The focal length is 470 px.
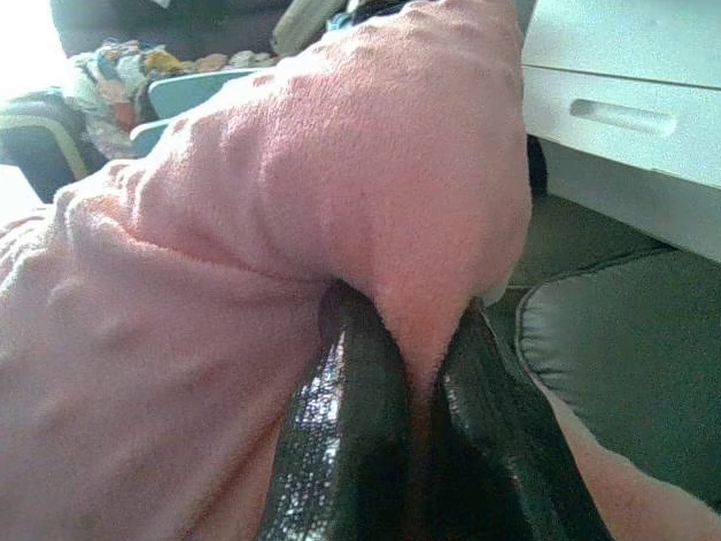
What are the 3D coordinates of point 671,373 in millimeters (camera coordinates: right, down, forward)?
(302, 101, 445)

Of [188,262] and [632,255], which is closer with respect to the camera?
[188,262]

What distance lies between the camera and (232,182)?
0.321 ft

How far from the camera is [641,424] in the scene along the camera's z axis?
0.422m

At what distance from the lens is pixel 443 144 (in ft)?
0.263

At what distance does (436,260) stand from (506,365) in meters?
0.018

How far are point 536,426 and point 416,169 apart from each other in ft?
0.141

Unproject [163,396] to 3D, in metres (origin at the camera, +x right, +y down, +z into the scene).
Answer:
(-0.040, 0.026, 0.094)

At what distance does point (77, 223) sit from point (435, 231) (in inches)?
4.01

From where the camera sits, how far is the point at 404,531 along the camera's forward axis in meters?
0.065

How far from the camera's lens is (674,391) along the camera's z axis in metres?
0.435

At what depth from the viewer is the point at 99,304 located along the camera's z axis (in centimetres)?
10.7

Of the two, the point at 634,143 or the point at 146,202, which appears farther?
the point at 634,143

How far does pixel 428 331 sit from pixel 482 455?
1.8 centimetres

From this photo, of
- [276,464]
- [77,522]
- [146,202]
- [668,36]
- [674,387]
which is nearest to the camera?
[276,464]

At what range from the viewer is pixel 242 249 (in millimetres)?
98

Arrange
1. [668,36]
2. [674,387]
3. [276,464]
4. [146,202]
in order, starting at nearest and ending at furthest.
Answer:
1. [276,464]
2. [146,202]
3. [674,387]
4. [668,36]

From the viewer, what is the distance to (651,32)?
53.2 centimetres

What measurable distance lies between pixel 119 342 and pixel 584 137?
65.1cm

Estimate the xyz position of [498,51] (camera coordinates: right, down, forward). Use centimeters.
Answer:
(4.1, -6.4, 13.5)

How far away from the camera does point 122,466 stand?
0.088 meters

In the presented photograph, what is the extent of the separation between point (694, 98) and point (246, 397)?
597 mm

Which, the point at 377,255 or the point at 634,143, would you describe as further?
the point at 634,143
